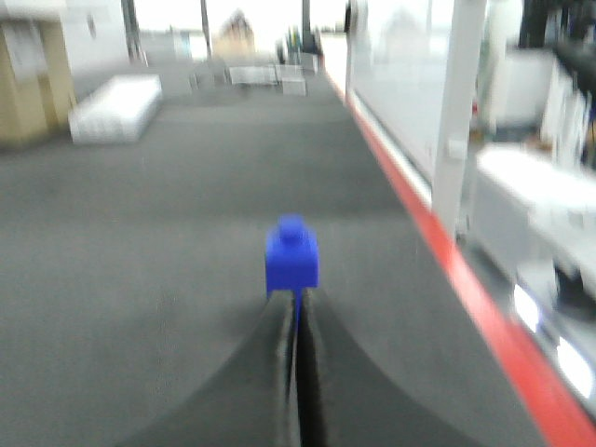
Which has the larger distance to the camera, the surface at column 192, row 389 or the surface at column 333, row 399? -> the surface at column 192, row 389
Farther one, the surface at column 551, row 221 or the surface at column 159, row 402? -> the surface at column 551, row 221
Given the surface at column 264, row 316 and the surface at column 90, row 348, return the one farther from the camera. -> the surface at column 90, row 348
Can you tell how far the surface at column 379, row 395 is from the camera? [m] -> 0.075 m
Measure the straight-line distance from the surface at column 159, row 402 to the surface at column 264, row 316. [m] -> 0.267 m
Can you estimate how far the surface at column 192, row 389 is from the surface at column 379, row 395? [m] -> 0.312 m
